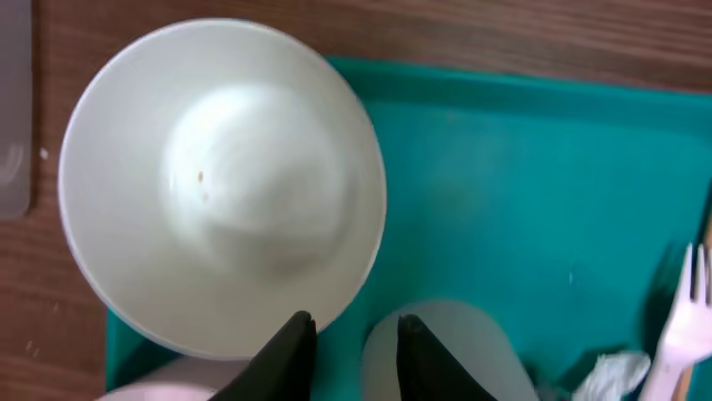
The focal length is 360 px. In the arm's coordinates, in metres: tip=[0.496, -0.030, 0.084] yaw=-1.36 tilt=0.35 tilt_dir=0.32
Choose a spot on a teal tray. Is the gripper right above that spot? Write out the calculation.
Teal tray: pixel (534, 191)
Where the gripper would land: (358, 282)
Offset right in the picture ~ 0.080 m
Offset up in the picture ~ 0.031 m
Picture right, in the arm's axes = (cos(yaw), sin(yaw)) = (cos(-1.36), sin(-1.36)) = (0.209, -0.978)
Picture up, in the arm's axes = (-sin(yaw), cos(yaw)) = (0.978, 0.209)
Move = offset right * picture right + offset up * picture up = 0.080 * (0.209, -0.978) + 0.031 * (0.978, 0.209) = (0.047, -0.072) m
Target = tip + move = (0.496, -0.030) + (0.047, -0.072) = (0.543, -0.102) m
Length of the move = sqrt(0.047**2 + (-0.072)**2) = 0.086 m
Lined up (within 0.02 m)? 0.086 >= 0.02, so no
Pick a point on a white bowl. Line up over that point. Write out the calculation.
White bowl: pixel (223, 191)
Where the gripper would land: (358, 282)
Offset right in the picture ~ -0.066 m
Offset up in the picture ~ 0.030 m
Picture right, in the arm's axes = (cos(yaw), sin(yaw)) = (cos(-1.36), sin(-1.36)) = (0.209, -0.978)
Picture up, in the arm's axes = (-sin(yaw), cos(yaw)) = (0.978, 0.209)
Move = offset right * picture right + offset up * picture up = -0.066 * (0.209, -0.978) + 0.030 * (0.978, 0.209) = (0.016, 0.071) m
Target = tip + move = (0.496, -0.030) + (0.016, 0.071) = (0.512, 0.041) m
Length of the move = sqrt(0.016**2 + 0.071**2) = 0.073 m
Lined up to begin with (within 0.02 m)? 0.073 >= 0.02, so no
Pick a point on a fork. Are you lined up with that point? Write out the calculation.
Fork: pixel (684, 323)
Where the gripper would land: (358, 282)
Offset right in the picture ~ 0.143 m
Offset up in the picture ~ -0.025 m
Picture right, in the arm's axes = (cos(yaw), sin(yaw)) = (cos(-1.36), sin(-1.36)) = (0.209, -0.978)
Picture up, in the arm's axes = (-sin(yaw), cos(yaw)) = (0.978, 0.209)
Move = offset right * picture right + offset up * picture up = 0.143 * (0.209, -0.978) + (-0.025) * (0.978, 0.209) = (0.005, -0.145) m
Target = tip + move = (0.496, -0.030) + (0.005, -0.145) = (0.501, -0.175) m
Length of the move = sqrt(0.005**2 + (-0.145)**2) = 0.145 m
Lined up (within 0.02 m)? 0.145 >= 0.02, so no
